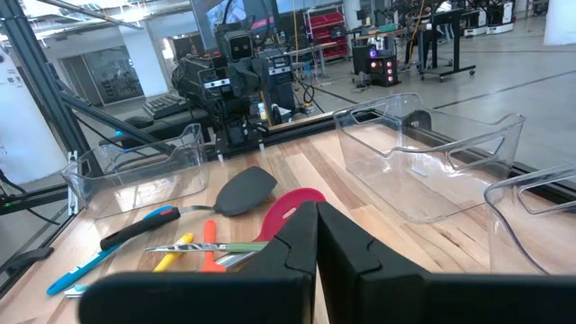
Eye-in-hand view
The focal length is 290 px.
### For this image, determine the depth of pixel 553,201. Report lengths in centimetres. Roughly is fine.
About 36 cm from the camera.

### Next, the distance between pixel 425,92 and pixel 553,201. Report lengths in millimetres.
roughly 3965 mm

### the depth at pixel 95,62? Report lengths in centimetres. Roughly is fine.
It's 400 cm away.

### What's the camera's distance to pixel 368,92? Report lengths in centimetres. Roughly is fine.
Somewhere near 440 cm.

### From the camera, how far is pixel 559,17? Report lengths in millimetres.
Roughly 4356 mm.

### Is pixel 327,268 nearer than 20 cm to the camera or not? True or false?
true

